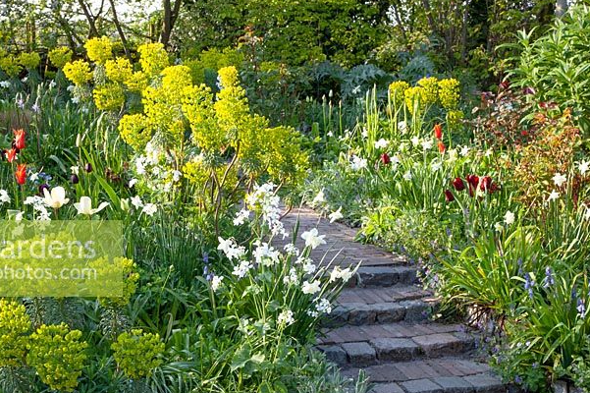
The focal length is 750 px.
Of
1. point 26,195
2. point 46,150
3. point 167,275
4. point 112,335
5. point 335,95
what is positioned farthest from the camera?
point 335,95

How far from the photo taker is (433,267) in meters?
5.42

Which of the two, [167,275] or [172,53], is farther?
[172,53]

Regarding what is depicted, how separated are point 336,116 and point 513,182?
3.90m

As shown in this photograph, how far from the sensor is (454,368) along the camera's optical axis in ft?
15.4

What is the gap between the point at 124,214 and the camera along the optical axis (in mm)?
5032

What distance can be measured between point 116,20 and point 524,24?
23.3ft

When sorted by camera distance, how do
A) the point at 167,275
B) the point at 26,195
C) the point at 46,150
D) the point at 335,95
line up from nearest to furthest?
the point at 167,275 → the point at 26,195 → the point at 46,150 → the point at 335,95

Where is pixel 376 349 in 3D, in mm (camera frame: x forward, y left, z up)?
(4736, -517, -970)

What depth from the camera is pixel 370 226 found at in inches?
247

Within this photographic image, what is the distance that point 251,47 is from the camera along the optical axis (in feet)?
34.7

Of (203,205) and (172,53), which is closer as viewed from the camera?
(203,205)

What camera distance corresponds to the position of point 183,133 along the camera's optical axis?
4999 mm

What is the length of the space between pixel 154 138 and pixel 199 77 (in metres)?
3.38

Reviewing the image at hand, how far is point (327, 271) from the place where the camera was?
526cm

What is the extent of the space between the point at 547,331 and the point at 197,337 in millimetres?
2067

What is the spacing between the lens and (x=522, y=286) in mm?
4801

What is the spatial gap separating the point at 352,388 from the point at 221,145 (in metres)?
1.69

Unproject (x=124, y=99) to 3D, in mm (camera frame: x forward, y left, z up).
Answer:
(6022, 1384, 783)

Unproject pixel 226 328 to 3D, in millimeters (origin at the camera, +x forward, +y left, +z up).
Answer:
(4182, 387, -743)

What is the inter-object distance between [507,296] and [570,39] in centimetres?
269

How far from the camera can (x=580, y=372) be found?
416cm

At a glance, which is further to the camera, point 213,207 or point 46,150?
point 46,150
